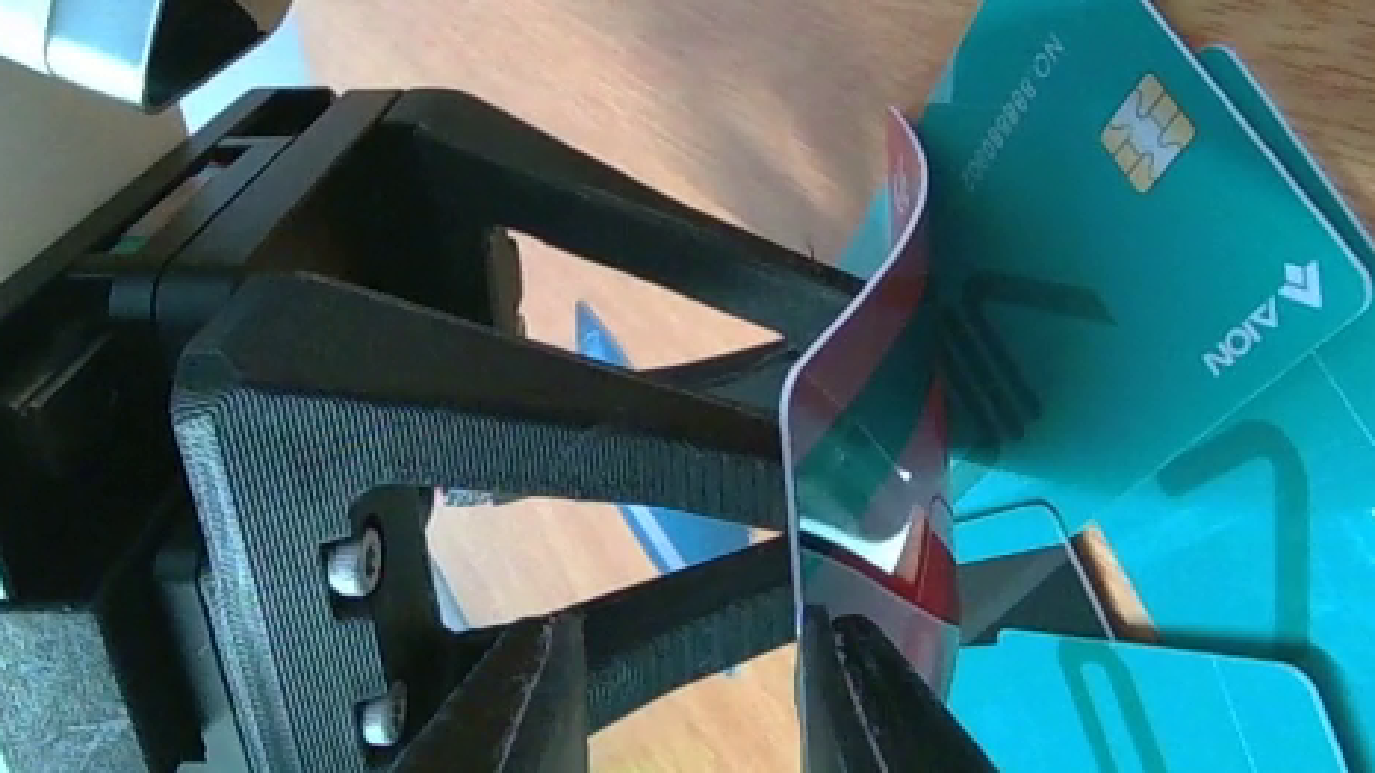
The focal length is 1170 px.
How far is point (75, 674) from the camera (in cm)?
11.2
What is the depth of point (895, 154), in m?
0.161
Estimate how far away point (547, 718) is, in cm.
8.2
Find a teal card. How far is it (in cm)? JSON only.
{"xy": [1143, 272], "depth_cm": 12.6}
